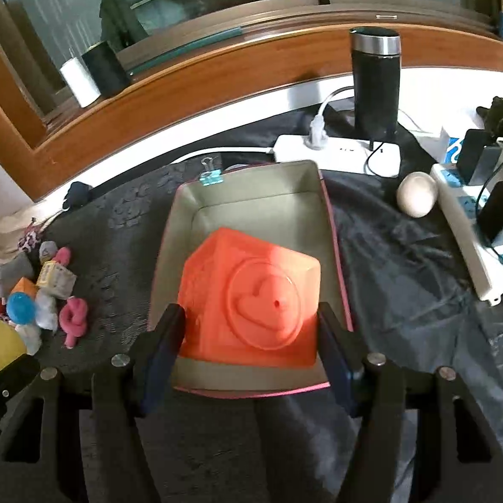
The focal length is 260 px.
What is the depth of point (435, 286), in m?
0.218
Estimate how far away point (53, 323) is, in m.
0.304
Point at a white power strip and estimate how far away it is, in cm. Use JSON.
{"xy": [342, 155], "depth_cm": 32.6}
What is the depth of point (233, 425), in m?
0.201
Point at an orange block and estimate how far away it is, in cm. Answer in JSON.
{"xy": [248, 293], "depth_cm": 9.3}
